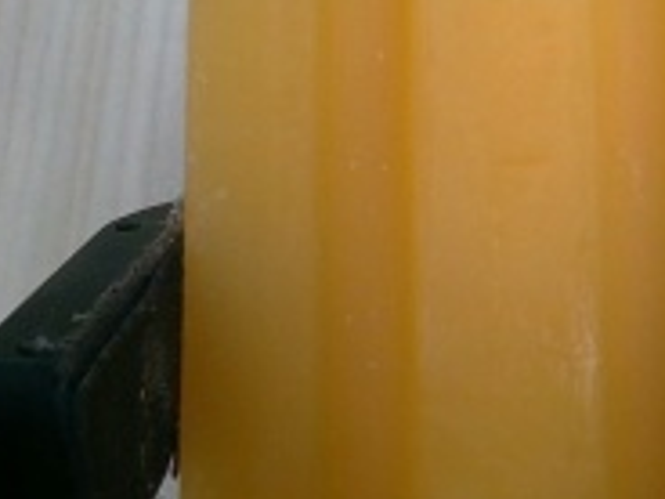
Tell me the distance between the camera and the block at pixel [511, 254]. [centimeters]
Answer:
roughly 7.0 cm
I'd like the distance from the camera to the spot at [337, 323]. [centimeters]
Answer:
roughly 7.4 cm
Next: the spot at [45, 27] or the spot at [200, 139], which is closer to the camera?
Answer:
the spot at [200, 139]
